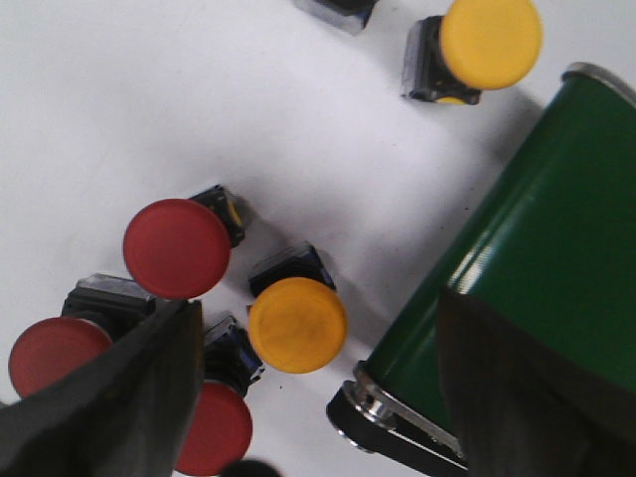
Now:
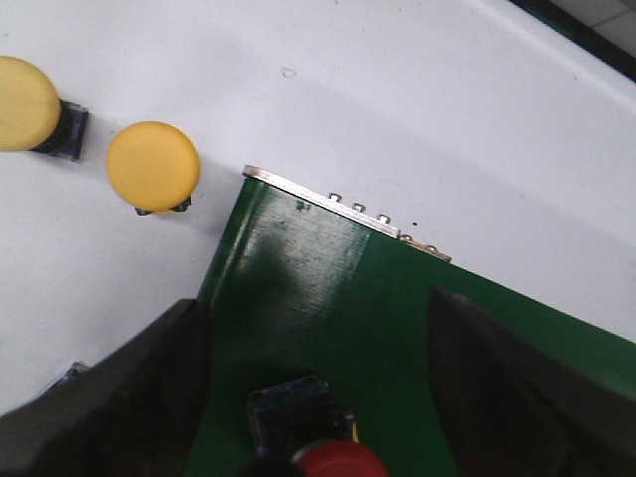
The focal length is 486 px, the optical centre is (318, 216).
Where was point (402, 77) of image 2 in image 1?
out of view
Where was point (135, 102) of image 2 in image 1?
out of view
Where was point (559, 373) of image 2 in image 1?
on the gripper
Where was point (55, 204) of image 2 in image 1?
[321, 74]
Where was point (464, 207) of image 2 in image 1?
out of view
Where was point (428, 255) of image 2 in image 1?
out of view
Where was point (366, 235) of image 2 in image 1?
out of view
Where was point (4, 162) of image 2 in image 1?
[284, 18]
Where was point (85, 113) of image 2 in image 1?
out of view
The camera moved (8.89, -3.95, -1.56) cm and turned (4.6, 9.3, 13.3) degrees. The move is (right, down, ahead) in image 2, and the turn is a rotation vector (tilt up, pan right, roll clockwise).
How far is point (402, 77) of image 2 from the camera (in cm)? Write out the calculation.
Same point in image 1: out of view, so can't triangulate
Depth by eye ≈ 31.5 cm
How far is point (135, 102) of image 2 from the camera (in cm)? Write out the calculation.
Same point in image 1: out of view, so can't triangulate
Depth by eye ≈ 27.4 cm
